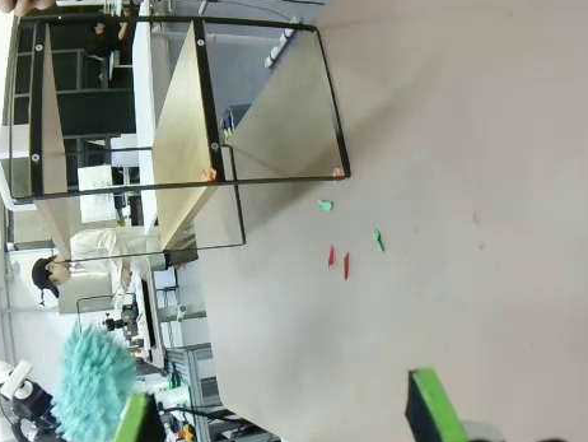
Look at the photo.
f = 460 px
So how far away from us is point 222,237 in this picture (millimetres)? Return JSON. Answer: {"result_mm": 997}
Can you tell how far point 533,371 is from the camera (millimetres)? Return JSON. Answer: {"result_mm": 298}
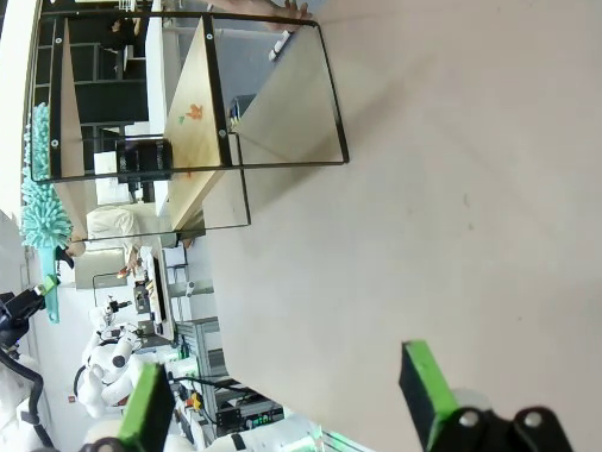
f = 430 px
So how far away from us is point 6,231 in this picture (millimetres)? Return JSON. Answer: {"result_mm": 4179}
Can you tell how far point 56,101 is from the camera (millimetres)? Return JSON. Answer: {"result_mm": 389}
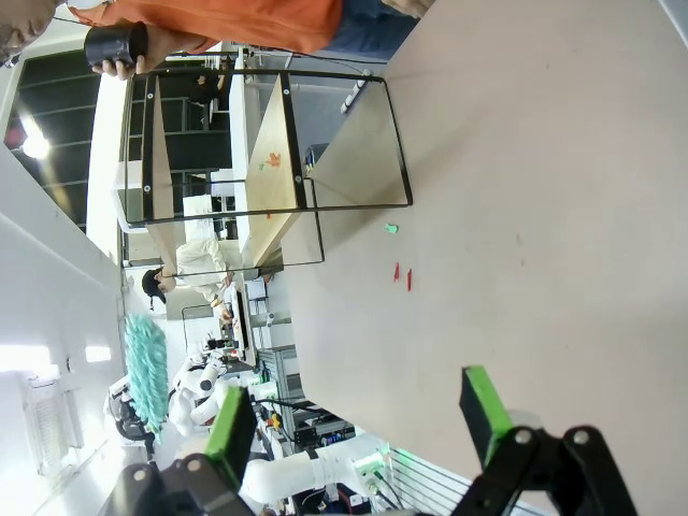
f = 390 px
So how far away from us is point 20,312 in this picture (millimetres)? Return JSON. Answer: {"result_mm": 2153}
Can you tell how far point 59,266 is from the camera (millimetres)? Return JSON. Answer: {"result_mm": 3009}
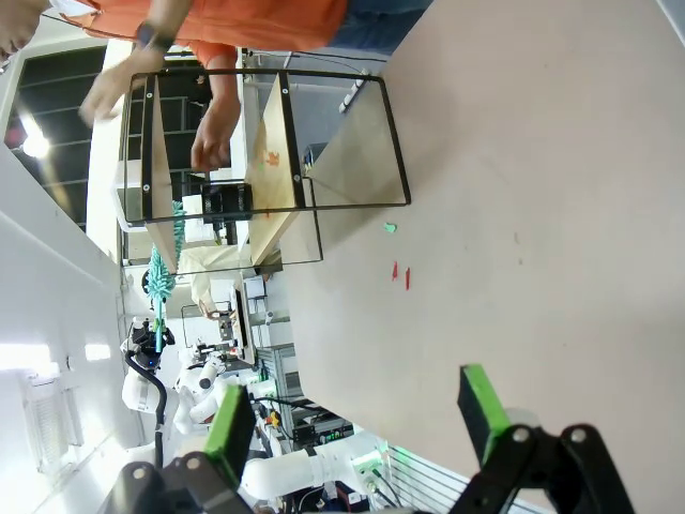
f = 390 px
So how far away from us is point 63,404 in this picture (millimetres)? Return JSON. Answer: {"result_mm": 2621}
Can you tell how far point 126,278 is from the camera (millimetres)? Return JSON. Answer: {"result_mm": 5142}
